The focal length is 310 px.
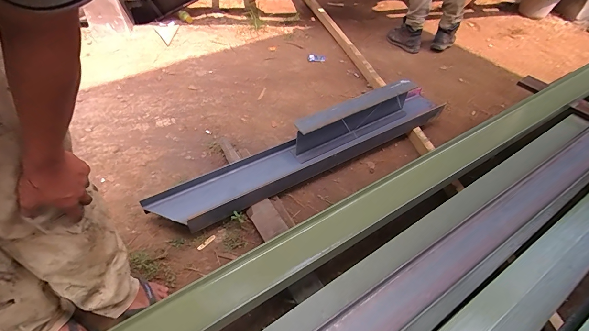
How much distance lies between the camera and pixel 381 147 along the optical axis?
53.70 inches

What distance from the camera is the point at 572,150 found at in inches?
40.83

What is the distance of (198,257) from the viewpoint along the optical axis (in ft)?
3.208

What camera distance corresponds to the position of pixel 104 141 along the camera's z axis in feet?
4.293

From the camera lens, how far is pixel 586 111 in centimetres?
129.8

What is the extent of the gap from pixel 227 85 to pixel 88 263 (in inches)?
44.88

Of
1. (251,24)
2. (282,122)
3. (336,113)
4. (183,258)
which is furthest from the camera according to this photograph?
(251,24)

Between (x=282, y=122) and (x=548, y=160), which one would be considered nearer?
(x=548, y=160)

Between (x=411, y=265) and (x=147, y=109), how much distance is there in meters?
1.320

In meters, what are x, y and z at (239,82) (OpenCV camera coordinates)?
(-0.299, -0.451, 1.679)

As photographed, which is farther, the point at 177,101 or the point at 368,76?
the point at 368,76

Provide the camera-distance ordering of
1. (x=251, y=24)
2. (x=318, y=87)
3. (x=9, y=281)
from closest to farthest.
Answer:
1. (x=9, y=281)
2. (x=318, y=87)
3. (x=251, y=24)

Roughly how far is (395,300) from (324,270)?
0.898 feet

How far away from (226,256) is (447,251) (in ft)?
2.091

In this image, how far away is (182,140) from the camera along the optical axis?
1.338 m

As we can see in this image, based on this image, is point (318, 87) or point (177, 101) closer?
point (177, 101)

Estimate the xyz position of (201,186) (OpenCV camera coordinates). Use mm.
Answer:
(-309, 69, 1030)

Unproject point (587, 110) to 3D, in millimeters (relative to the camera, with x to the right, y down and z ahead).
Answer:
(1225, -229, 1297)

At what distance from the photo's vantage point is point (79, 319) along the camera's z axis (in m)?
0.794

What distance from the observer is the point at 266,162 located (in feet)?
3.691

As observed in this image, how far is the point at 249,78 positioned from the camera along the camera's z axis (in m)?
1.725

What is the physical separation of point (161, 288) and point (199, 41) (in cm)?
156.8

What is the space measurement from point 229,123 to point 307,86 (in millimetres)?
502
